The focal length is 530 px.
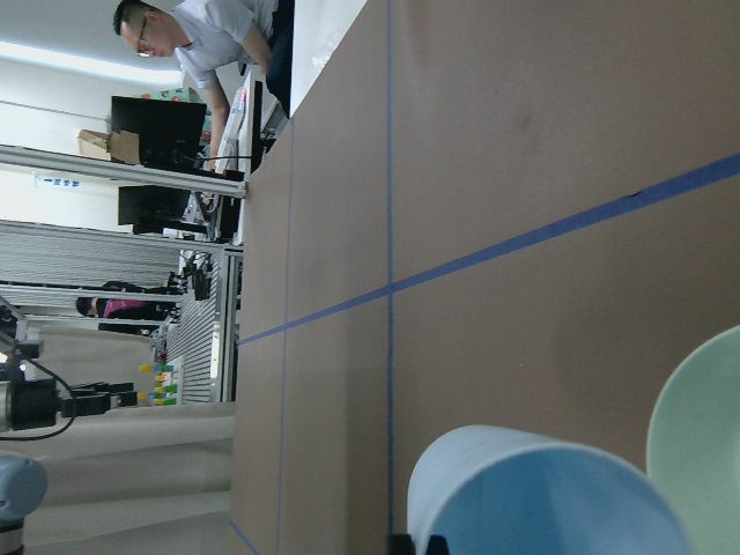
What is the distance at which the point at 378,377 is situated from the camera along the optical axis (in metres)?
0.59

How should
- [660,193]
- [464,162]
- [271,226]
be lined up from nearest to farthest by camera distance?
1. [660,193]
2. [464,162]
3. [271,226]

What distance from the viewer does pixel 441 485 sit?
0.19 metres

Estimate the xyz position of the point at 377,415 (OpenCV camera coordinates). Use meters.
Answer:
(0.008, 0.154, 0.587)

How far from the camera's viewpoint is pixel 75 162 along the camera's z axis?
1.20m

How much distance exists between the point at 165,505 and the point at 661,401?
1.50m

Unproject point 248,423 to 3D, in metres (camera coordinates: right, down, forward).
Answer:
(-0.267, 0.324, 1.165)

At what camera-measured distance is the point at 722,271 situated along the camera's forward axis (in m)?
0.26

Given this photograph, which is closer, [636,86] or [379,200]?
[636,86]

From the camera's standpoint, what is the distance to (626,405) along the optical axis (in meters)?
0.30

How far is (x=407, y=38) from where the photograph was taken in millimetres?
592

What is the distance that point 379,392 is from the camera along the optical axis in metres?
0.59

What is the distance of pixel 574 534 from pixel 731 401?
0.09 m

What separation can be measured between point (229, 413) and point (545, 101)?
1.45 meters

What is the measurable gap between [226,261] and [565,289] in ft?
5.15

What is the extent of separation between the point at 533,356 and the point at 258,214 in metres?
0.97

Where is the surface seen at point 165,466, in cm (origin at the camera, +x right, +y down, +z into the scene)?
(-55.8, 52.2, 145.5)

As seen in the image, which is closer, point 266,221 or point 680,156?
point 680,156

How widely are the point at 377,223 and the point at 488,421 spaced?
28.8cm

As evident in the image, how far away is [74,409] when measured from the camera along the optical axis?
24.20 inches

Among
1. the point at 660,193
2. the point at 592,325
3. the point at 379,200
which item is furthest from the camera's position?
the point at 379,200

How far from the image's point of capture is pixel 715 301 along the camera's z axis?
10.16 inches

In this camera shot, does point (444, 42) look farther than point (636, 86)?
Yes
